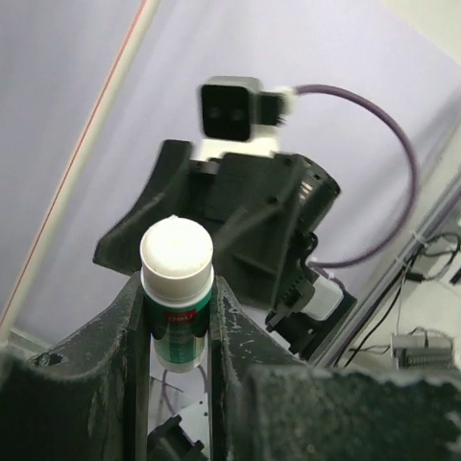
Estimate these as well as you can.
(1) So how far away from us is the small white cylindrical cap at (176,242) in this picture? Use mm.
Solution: 97 millimeters, roughly.
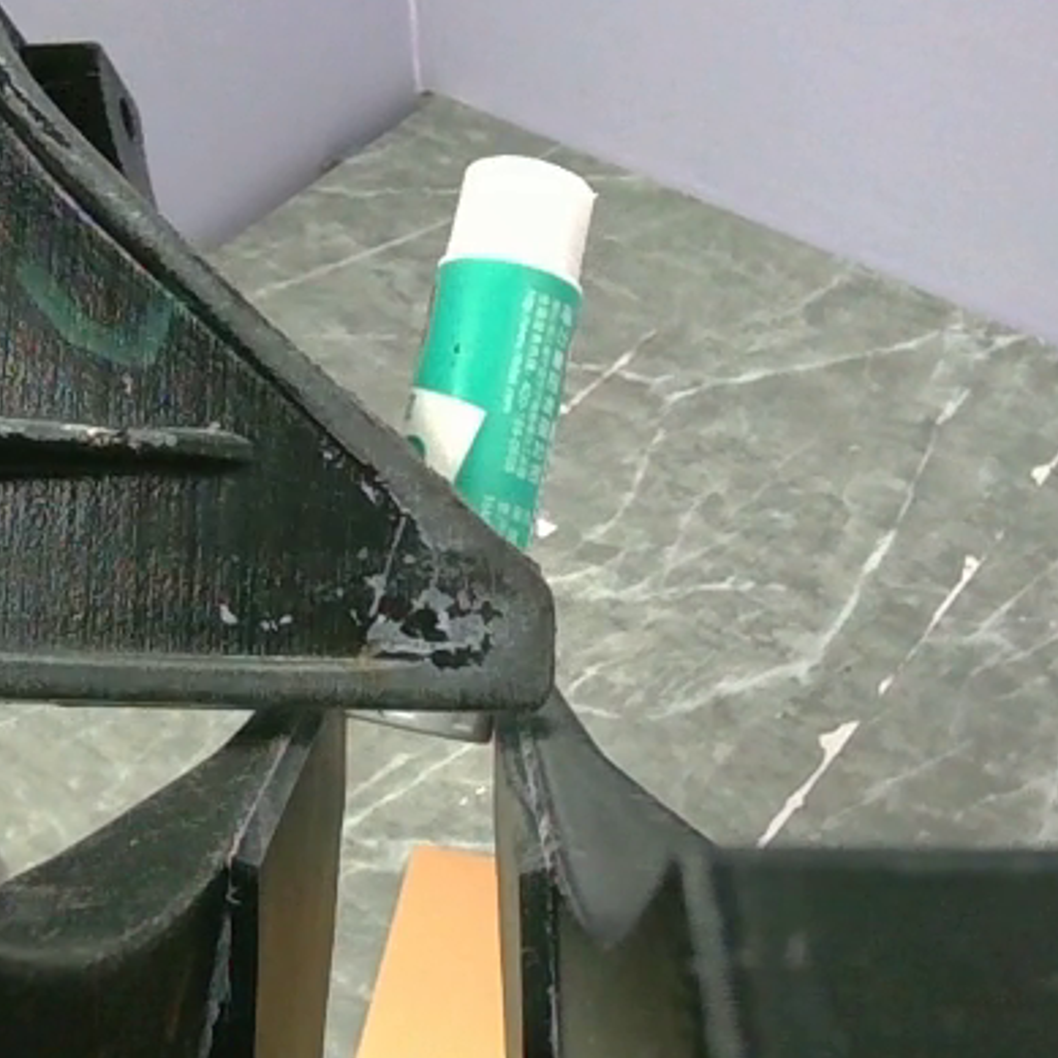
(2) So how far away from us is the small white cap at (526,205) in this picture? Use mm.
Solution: 150 millimeters, roughly.
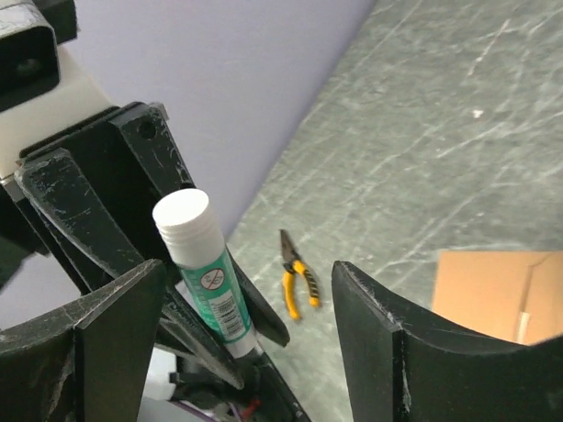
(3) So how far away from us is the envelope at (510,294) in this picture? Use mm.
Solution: 386 millimeters, roughly.
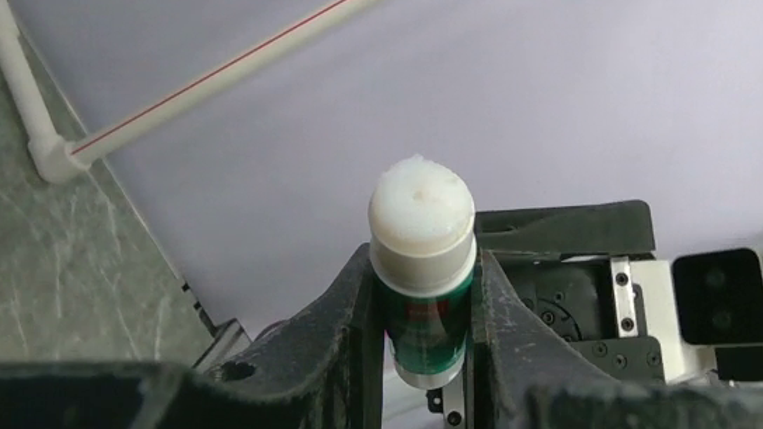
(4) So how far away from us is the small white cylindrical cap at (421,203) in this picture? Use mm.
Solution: 96 millimeters, roughly.
